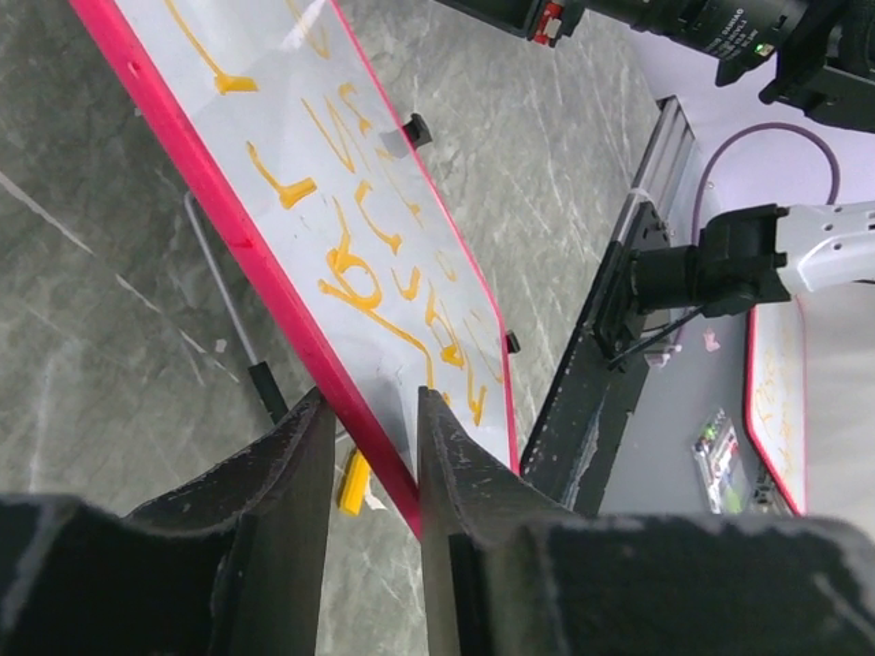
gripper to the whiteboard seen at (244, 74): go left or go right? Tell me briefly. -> Left, no doubt.
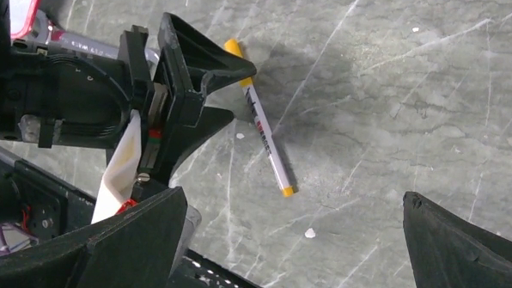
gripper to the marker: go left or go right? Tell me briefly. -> Left, no doubt.
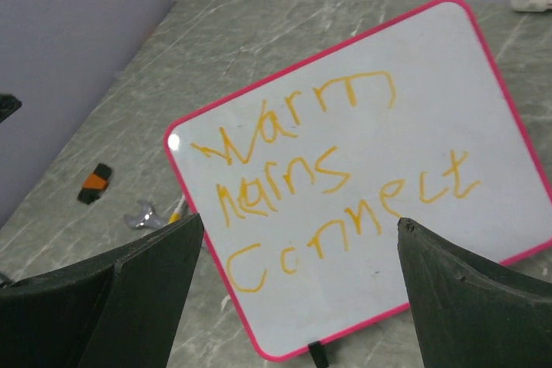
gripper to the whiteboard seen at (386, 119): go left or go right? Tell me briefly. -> Right, no doubt.
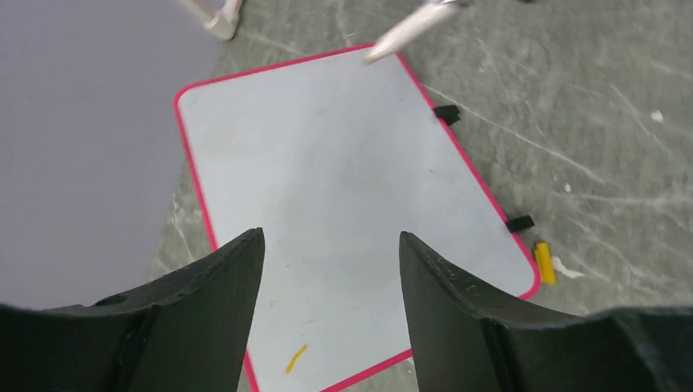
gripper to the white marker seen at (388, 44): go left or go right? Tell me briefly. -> Right, no doubt.
